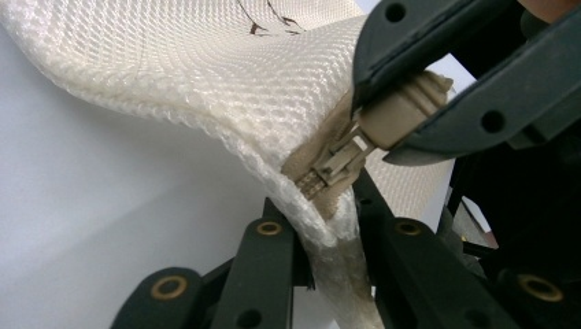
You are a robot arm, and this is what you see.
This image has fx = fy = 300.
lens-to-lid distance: Lid not visible.
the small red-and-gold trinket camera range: Not visible.
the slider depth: 7 cm.
